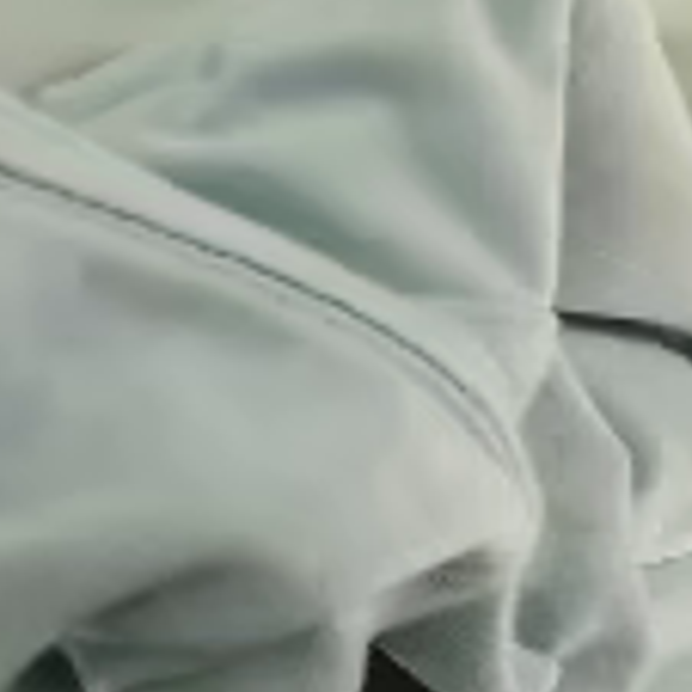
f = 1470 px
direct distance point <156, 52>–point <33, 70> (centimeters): 1.9
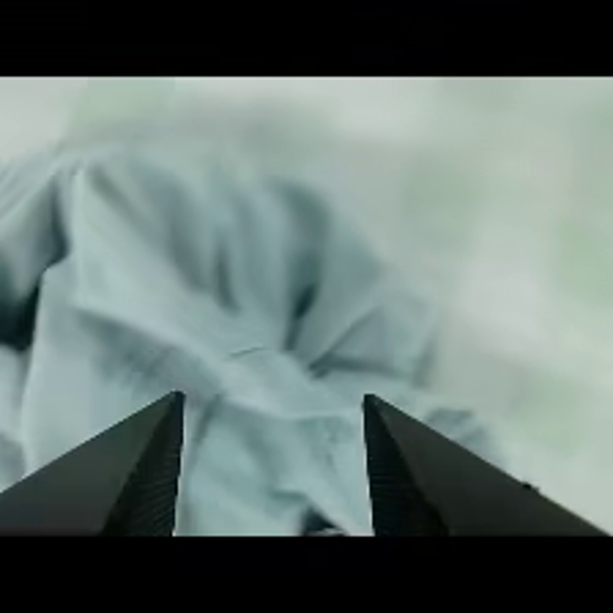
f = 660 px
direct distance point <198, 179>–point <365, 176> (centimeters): 7.6
